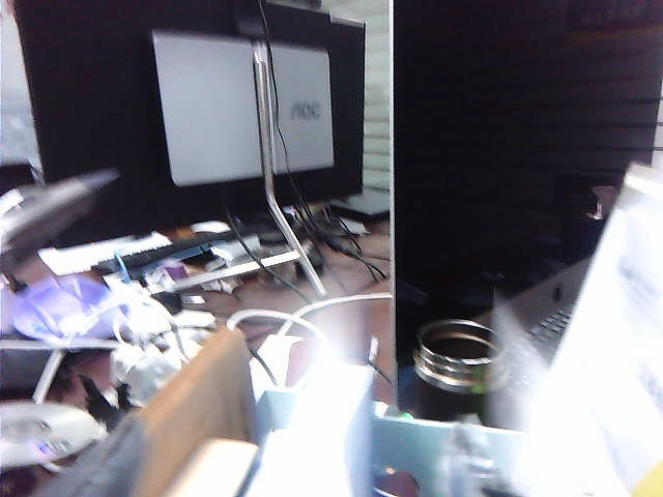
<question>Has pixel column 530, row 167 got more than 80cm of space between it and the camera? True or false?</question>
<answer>false</answer>
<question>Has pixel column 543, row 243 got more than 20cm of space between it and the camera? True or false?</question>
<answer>true</answer>
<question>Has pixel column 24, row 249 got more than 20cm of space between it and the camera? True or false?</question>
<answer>true</answer>
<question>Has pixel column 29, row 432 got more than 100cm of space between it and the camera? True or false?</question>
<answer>false</answer>
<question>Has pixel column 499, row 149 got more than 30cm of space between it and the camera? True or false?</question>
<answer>true</answer>
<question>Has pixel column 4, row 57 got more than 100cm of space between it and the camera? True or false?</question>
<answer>true</answer>
